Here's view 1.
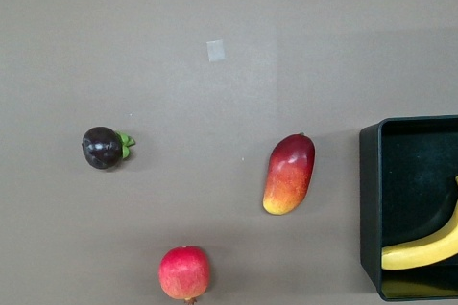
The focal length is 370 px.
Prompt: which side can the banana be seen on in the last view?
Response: right

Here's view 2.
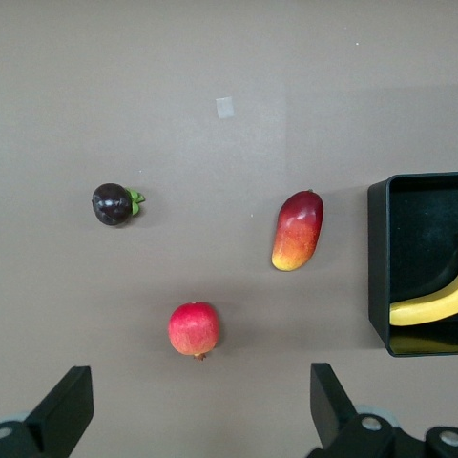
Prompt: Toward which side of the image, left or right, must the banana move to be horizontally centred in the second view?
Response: left

